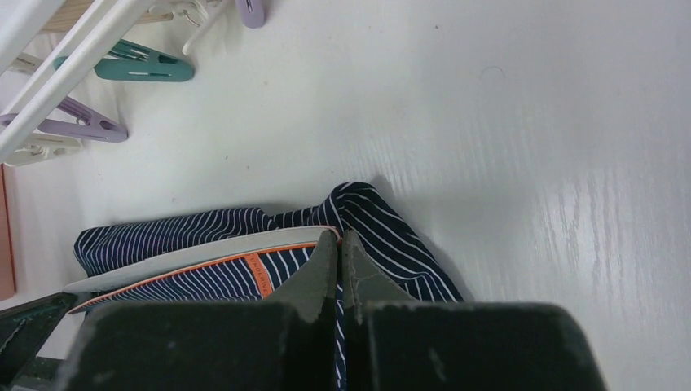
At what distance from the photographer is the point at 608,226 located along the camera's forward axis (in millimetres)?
152

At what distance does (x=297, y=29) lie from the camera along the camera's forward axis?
0.213 m

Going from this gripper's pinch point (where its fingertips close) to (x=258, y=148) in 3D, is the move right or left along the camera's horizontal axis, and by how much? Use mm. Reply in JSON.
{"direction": "left", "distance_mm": 56}

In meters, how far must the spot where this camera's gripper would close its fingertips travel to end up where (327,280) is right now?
0.059

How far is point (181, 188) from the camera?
277 millimetres

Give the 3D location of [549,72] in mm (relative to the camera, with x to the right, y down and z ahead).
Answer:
(92, -55, 156)

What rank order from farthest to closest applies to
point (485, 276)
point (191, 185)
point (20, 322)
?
point (20, 322), point (191, 185), point (485, 276)

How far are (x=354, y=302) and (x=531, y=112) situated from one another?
0.135m

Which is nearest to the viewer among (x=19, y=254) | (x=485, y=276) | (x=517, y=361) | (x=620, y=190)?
(x=517, y=361)

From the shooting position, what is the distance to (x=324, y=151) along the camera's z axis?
0.214 meters

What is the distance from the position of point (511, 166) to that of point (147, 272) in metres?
0.272

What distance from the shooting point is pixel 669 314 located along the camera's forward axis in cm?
14.6

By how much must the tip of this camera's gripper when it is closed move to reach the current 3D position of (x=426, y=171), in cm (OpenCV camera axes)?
(4.5, -3.0, 3.7)

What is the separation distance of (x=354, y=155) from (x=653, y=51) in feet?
0.454

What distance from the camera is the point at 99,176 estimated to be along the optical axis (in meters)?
0.329

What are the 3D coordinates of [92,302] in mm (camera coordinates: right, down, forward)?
(-234, 99, 325)

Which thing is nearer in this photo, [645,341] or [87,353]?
[87,353]

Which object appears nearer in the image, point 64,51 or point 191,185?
point 64,51

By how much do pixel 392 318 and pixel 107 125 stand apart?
33.5 cm

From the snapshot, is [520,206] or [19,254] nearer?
[520,206]

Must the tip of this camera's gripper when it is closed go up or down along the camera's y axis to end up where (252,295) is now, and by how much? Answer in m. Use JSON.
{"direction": "down", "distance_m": 0.050}

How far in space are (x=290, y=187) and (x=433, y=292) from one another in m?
0.108

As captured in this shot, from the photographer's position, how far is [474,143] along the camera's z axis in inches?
6.84

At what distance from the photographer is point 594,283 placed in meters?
0.157

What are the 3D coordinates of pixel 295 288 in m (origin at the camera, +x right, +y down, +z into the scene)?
(-0.012, 0.022, 0.085)

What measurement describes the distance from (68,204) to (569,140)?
43.9 cm

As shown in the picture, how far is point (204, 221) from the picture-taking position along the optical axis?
0.853 feet
